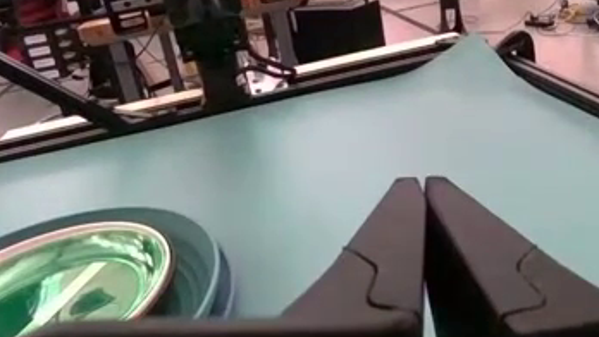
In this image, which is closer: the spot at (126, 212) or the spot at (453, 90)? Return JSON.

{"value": "spot at (126, 212)"}

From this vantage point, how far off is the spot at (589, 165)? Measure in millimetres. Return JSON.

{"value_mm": 438}

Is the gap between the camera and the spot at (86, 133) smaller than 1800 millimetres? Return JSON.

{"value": true}

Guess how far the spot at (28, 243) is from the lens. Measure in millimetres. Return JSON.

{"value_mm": 450}

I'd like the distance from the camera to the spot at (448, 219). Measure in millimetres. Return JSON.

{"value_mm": 85}

